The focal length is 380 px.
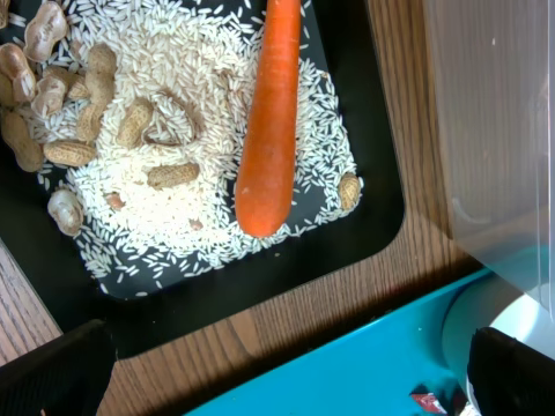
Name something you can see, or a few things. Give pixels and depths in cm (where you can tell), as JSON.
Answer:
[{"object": "black tray", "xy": [371, 214], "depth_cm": 23.0}, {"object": "carrot", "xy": [267, 127], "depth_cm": 18.9}, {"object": "clear tub", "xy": [523, 138]}]

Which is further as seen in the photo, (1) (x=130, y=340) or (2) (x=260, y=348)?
(2) (x=260, y=348)

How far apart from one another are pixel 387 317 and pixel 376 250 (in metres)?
0.08

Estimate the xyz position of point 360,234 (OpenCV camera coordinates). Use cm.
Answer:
(5.0, 1.6, 22.5)

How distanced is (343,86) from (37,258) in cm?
17.8

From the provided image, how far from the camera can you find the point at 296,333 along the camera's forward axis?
0.868 feet

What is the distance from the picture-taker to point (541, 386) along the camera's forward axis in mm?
67

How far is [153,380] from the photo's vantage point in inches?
9.77

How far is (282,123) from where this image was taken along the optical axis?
0.622 feet

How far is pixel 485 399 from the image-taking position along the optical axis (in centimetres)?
8.7

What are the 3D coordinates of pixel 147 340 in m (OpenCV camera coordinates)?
(-0.068, 0.070, 0.199)

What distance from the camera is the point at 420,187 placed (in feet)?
0.83

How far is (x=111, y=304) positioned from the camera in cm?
22.0

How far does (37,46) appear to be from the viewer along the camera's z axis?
17.3 cm

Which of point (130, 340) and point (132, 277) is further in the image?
point (132, 277)

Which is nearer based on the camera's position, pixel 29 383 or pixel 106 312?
pixel 29 383

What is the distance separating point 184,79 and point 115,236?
0.306ft

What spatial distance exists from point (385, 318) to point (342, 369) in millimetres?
54
